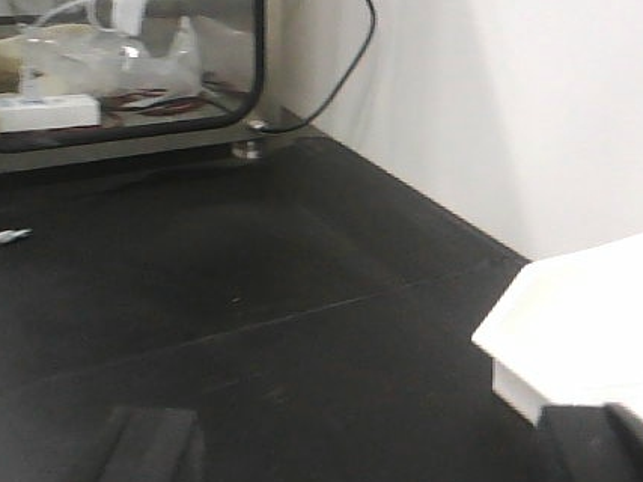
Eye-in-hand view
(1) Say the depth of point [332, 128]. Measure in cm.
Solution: 119.2 cm
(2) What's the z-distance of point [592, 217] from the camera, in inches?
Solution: 30.7 in
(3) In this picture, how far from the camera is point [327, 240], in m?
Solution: 0.899 m
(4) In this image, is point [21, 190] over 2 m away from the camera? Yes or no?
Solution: no
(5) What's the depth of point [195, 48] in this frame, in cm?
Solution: 114.2 cm
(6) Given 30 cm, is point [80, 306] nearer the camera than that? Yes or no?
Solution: no
